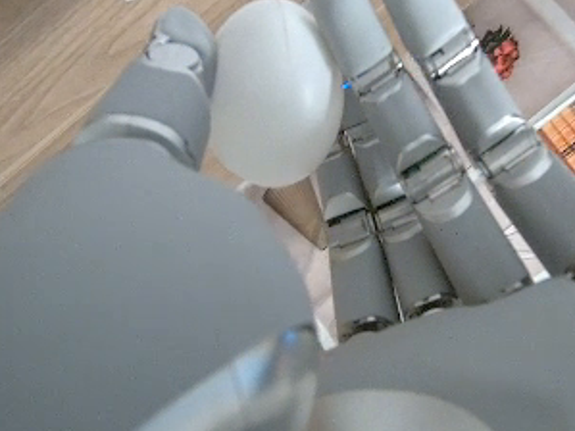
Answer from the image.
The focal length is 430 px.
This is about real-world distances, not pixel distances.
The distance of point (41, 81) from point (79, 50) is about 2.9 cm.
As for point (79, 50) and point (545, 133), the farther away is point (545, 133).
Going straight from point (545, 133) to point (556, 120) covers 2.2 cm.
The camera's distance to point (556, 120) comes out to 52.2 cm.
In this photo, of point (68, 45) and point (27, 133), the one closer to the camera is point (68, 45).
